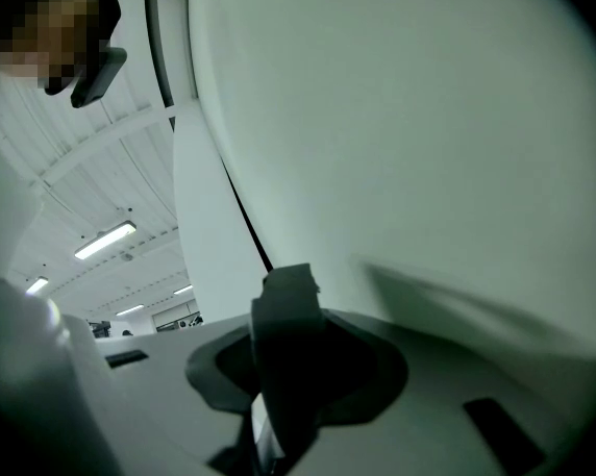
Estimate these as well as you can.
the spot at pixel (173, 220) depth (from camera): 2.271 m
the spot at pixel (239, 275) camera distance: 0.402 m
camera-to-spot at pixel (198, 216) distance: 0.460 m
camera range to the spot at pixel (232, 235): 0.446 m
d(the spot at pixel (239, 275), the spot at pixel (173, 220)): 2.737 m
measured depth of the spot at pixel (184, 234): 0.430 m
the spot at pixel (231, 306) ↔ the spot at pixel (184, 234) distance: 0.265 m
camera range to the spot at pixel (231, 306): 0.369 m
